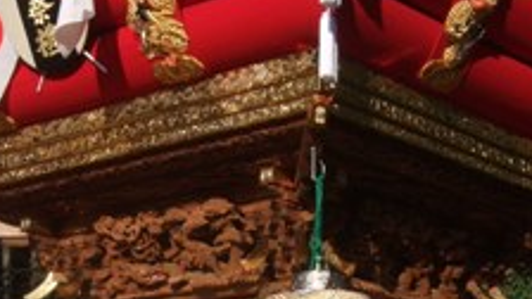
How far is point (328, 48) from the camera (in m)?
3.88
